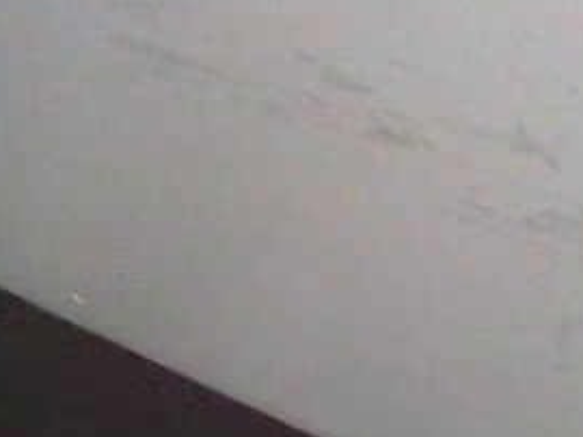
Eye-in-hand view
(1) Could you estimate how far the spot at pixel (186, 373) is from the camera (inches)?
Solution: 18.8 inches
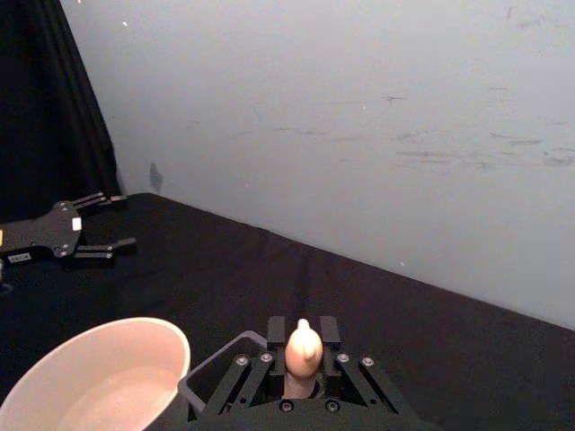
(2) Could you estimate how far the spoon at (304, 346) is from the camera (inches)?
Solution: 5.6 inches
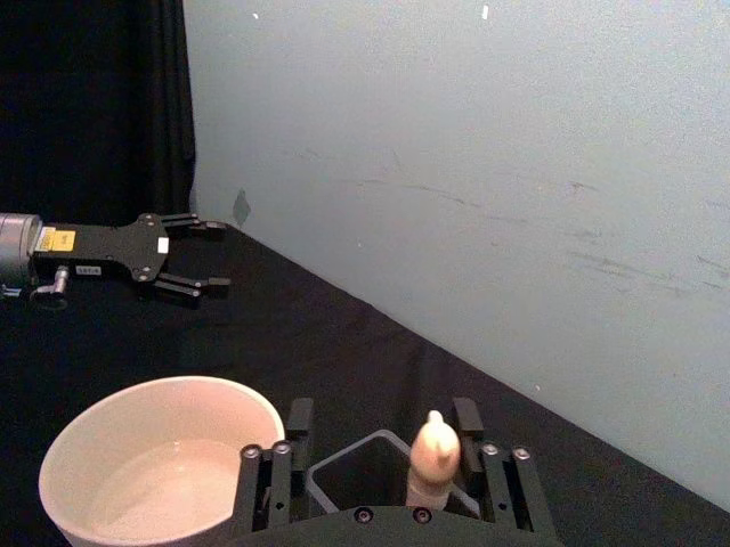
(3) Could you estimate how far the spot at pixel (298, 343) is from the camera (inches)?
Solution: 20.2 inches
